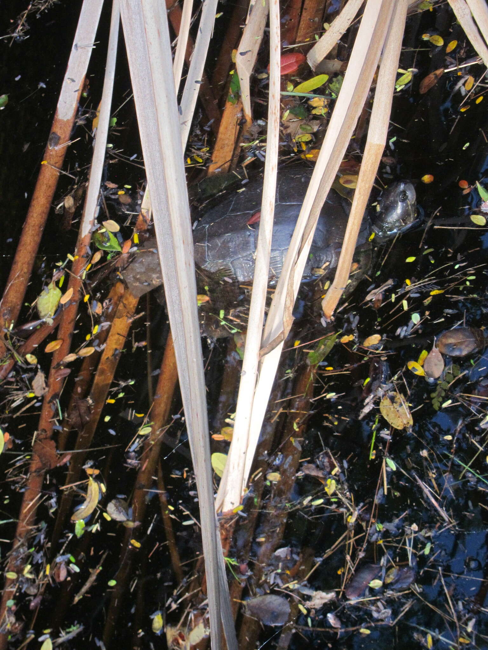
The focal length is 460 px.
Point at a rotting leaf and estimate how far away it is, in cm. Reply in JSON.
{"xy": [268, 609], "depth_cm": 51.4}
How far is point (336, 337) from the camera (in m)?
0.559
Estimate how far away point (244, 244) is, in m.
0.555
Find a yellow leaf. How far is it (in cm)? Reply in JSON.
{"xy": [88, 501], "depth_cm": 55.4}
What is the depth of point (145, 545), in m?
0.541
